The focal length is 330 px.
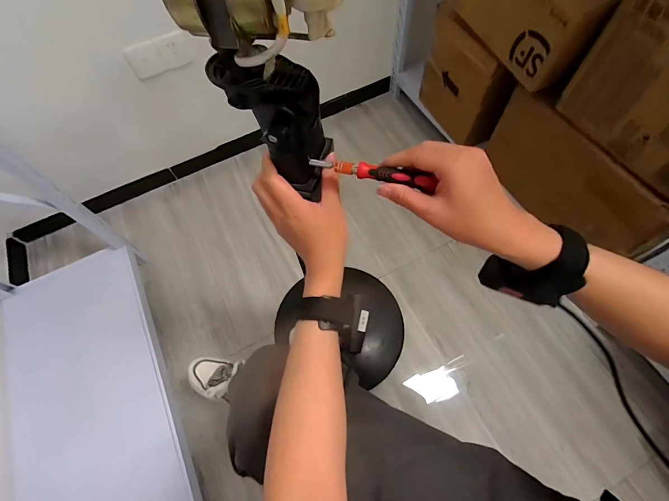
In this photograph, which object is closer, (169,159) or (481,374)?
(481,374)

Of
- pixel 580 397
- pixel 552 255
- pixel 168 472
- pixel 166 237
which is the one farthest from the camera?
pixel 166 237

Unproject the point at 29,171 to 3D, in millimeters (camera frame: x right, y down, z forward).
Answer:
(-766, -197, 838)

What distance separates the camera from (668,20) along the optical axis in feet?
1.94

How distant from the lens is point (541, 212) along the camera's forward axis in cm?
98.4

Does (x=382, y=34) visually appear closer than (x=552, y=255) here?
No

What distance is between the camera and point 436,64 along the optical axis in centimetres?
114.1

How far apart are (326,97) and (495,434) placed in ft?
4.59

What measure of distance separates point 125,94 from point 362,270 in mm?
1054

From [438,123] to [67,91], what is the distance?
1.29 m

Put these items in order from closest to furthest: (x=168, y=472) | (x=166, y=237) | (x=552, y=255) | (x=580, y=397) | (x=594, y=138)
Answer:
1. (x=552, y=255)
2. (x=594, y=138)
3. (x=168, y=472)
4. (x=580, y=397)
5. (x=166, y=237)

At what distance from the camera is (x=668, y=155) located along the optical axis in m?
0.67

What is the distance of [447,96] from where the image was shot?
115.5 cm

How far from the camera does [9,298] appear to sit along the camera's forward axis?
3.491ft

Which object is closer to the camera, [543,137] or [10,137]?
[543,137]

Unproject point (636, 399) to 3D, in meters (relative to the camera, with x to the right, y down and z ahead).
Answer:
(0.833, 0.412, 0.922)

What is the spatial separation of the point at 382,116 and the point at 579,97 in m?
0.88

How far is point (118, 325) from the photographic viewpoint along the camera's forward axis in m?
1.01

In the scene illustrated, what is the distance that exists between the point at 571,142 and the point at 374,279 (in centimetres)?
65.4

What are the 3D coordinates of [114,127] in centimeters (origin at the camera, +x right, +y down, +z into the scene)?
(-81.0, -45.4, 122.9)

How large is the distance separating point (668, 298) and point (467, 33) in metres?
0.96

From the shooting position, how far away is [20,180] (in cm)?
81.6

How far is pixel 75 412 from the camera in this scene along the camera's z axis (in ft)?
2.96
